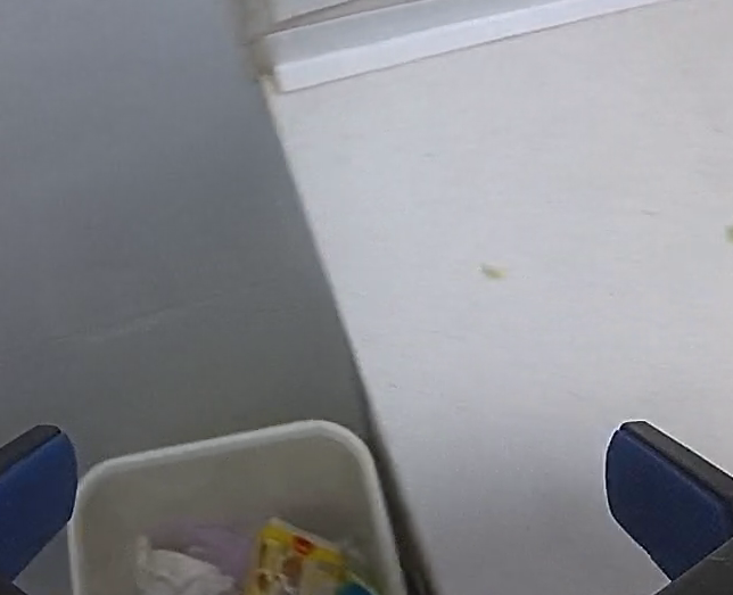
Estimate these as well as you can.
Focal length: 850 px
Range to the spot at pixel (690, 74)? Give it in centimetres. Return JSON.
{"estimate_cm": 46.7}
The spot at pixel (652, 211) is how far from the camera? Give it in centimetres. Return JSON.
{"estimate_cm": 42.0}
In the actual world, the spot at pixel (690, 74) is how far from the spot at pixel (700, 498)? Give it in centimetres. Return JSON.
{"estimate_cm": 42.5}
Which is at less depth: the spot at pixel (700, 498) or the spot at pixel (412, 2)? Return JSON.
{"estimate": "spot at pixel (700, 498)"}
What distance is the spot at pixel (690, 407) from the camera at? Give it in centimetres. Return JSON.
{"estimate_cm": 36.3}
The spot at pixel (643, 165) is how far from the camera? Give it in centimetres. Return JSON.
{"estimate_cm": 43.5}
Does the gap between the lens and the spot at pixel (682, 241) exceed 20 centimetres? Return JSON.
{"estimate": true}
